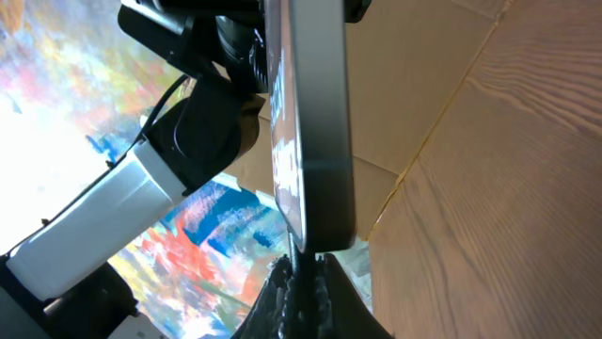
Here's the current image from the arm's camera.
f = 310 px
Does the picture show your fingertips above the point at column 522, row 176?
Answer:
no
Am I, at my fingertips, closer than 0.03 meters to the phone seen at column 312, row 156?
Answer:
no
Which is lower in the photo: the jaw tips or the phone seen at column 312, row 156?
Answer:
the jaw tips
